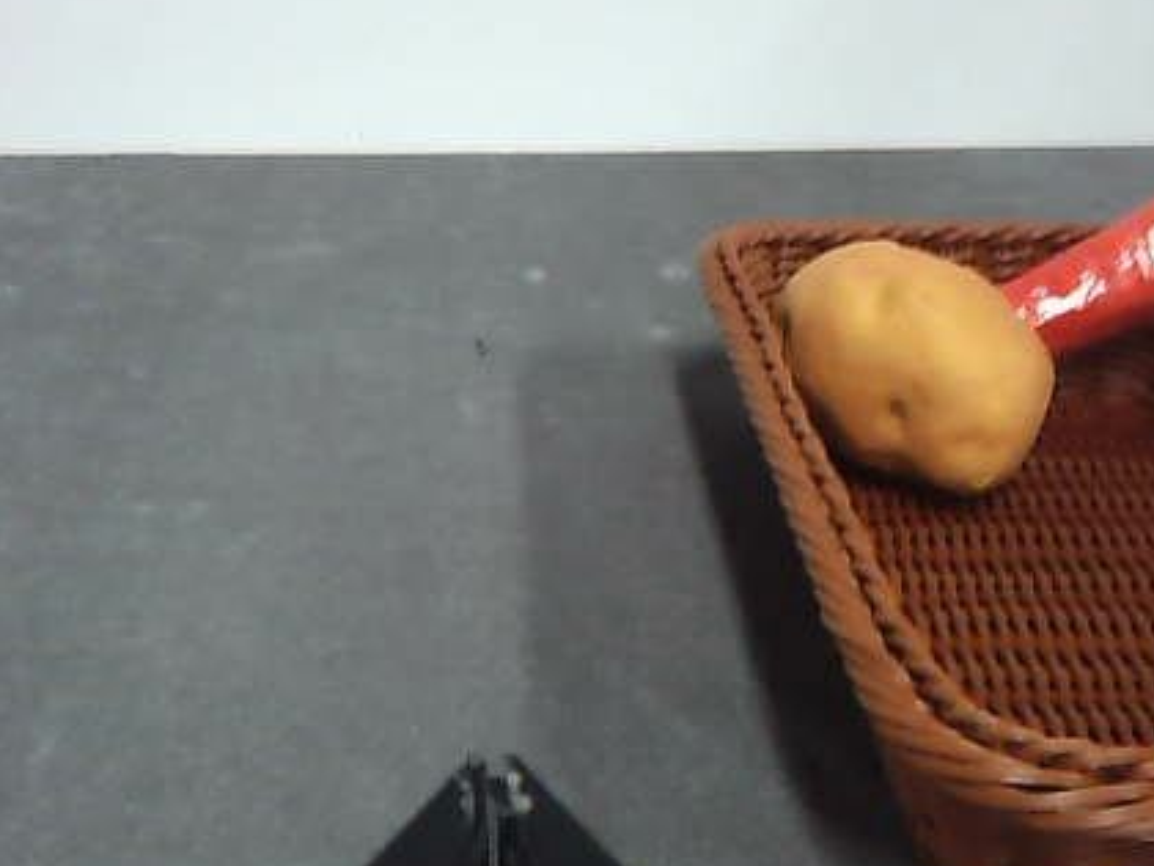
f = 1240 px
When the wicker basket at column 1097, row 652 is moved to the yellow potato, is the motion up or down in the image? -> up
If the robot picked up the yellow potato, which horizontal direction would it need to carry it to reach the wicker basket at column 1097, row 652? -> right
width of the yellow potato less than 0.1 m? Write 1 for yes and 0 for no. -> 1
